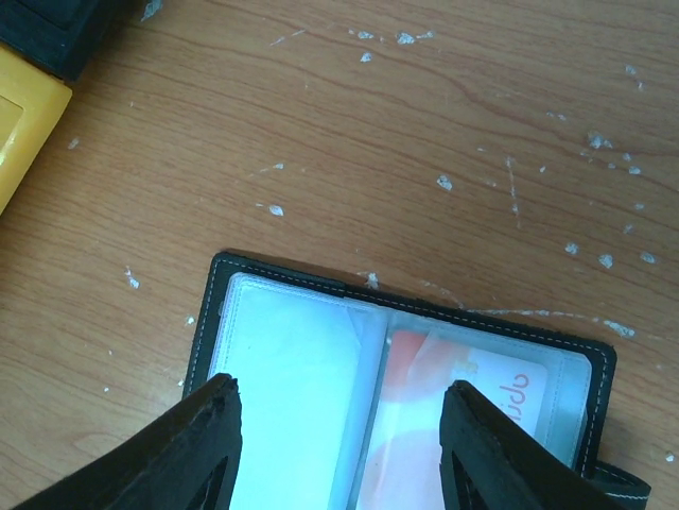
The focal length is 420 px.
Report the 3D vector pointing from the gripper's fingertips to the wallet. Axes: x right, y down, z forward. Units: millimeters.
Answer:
(1, 10, 57)
